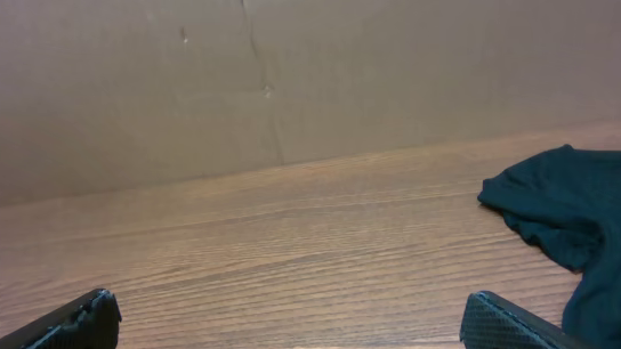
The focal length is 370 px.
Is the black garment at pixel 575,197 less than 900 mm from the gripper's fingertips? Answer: Yes.
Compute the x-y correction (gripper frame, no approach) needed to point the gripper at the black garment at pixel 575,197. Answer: 290 mm right / 106 mm down.
